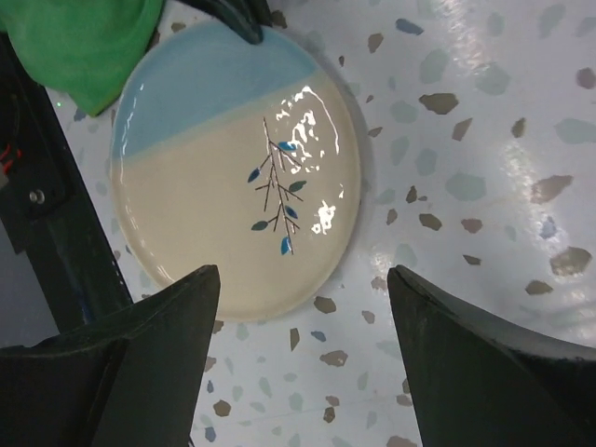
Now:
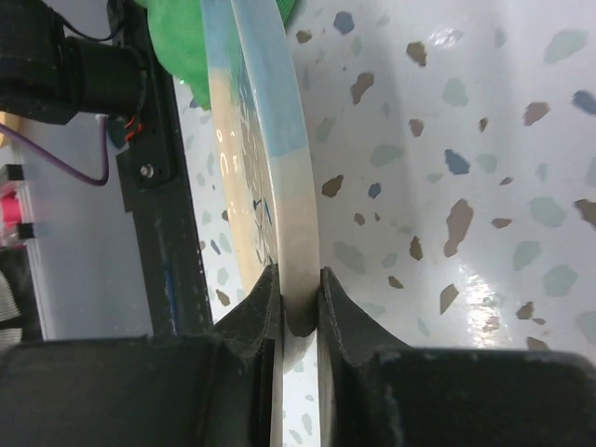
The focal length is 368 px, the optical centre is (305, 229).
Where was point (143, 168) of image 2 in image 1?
[32, 194]
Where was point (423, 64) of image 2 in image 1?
[286, 26]
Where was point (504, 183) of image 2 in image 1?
[370, 102]
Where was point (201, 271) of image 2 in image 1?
[121, 282]
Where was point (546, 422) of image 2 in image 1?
on the gripper
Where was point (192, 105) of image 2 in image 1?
[77, 118]
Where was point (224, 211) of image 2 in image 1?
[134, 211]
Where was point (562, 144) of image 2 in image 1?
[400, 60]
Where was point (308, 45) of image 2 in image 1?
[185, 33]
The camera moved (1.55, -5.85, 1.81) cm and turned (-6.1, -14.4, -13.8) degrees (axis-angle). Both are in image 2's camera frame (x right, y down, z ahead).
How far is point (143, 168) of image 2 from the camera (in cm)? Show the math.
Same point in image 1: (32, 194)
Lens distortion: small
With the camera's turn undone = (32, 194) rotated by (6.1, 14.4, 13.8) degrees = (168, 114)
Shift in y = 114 - 168 = -54 px
Pixels from centre = 114 - 229 = -115 px
Depth = (focal length * move down - pixels from centre * move ahead) / shift = (368 * (-5.85) - (-115) * 1.81) / (-54) = (-2152.8 - (-208.15)) / (-54) = -1944.65 / (-54) = 36.0 cm
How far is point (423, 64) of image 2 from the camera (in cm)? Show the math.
Same point in image 1: (286, 26)
Lens distortion: small
With the camera's turn undone = (286, 26) rotated by (6.1, 14.4, 13.8) degrees = (441, -24)
Shift in y = -24 - 64 = -88 px
Pixels from centre = -24 - 229 = -253 px
Depth = (focal length * move down - pixels from centre * move ahead) / shift = (368 * (-5.85) - (-253) * 1.81) / (-88) = (-2152.8 - (-457.93)) / (-88) = -1694.87 / (-88) = 19.3 cm
